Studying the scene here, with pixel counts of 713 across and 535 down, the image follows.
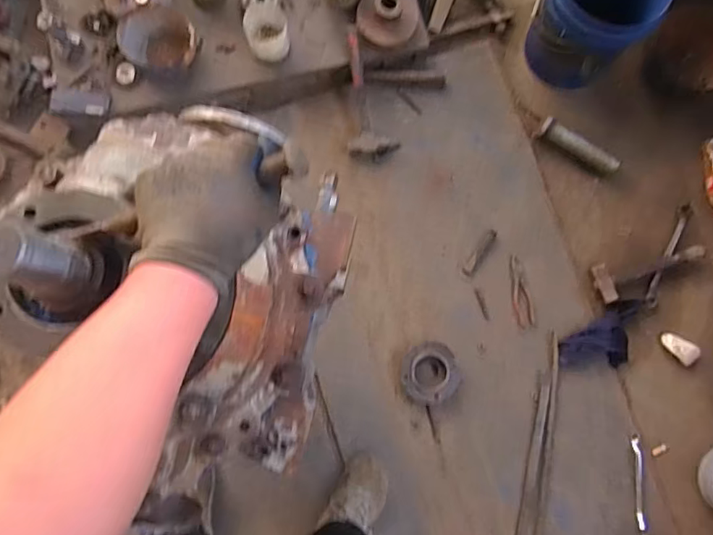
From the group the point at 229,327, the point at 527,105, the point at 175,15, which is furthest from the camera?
the point at 527,105

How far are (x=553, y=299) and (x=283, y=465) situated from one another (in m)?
0.942

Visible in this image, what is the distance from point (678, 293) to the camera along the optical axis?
1.426 metres

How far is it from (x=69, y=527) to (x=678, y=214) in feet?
5.153

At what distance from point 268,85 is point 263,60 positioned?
0.290 ft

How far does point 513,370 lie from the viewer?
137.6 cm

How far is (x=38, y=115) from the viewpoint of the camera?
4.794ft

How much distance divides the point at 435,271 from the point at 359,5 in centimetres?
72.2

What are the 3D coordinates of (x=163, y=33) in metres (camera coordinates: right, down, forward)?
(-0.476, -0.583, 1.337)

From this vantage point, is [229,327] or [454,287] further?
[454,287]

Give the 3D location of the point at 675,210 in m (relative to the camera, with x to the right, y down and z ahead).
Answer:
(0.883, -0.158, 1.423)

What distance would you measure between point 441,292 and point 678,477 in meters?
0.782

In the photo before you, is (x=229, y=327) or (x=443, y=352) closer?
(x=229, y=327)

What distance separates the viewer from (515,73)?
148.4cm

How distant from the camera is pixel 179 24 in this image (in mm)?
1329

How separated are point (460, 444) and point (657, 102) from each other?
1051mm

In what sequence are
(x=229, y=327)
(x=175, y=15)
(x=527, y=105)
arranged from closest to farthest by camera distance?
(x=229, y=327)
(x=175, y=15)
(x=527, y=105)

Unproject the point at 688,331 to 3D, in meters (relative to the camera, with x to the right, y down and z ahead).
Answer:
(0.903, 0.172, 1.406)

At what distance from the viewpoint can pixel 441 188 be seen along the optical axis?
145.2 cm

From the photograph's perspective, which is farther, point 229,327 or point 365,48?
point 365,48

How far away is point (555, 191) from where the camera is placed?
57.03 inches

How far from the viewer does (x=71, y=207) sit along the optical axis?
50.9cm

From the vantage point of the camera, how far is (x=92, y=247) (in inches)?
19.52
